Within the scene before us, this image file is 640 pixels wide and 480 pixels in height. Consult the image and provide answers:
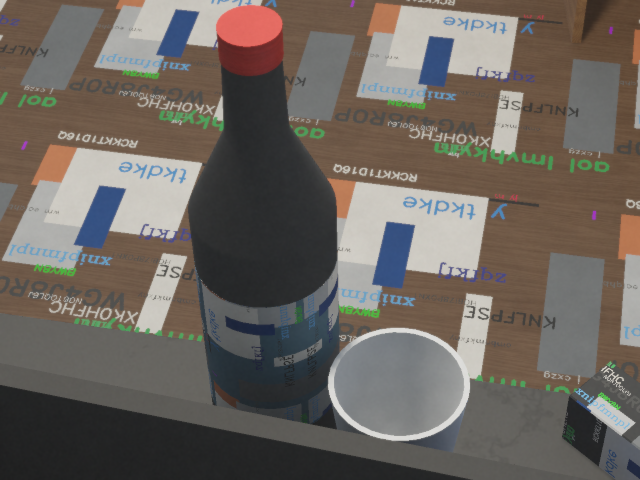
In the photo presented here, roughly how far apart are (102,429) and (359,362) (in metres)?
0.145

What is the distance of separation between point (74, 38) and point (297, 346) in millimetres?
1504

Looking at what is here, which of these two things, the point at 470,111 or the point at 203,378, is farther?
the point at 470,111

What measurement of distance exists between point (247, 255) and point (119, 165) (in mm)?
1299

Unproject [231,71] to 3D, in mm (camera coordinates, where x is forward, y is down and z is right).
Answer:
(641, -76, -40)

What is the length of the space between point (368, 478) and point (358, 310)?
1.070 meters

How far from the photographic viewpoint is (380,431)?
0.821m

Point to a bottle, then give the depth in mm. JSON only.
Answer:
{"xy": [264, 240], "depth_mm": 691}

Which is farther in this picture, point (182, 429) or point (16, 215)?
point (16, 215)

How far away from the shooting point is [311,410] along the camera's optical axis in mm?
796

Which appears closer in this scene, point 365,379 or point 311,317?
point 311,317

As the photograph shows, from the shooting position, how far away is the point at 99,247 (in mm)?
1859

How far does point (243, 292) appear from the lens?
2.344 ft

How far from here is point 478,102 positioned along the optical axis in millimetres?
2040

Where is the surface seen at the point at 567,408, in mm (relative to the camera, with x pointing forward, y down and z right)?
(821, 98, 144)

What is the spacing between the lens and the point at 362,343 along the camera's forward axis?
30.33 inches

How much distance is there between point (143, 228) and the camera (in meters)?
1.881

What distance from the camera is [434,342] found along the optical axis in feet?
2.520
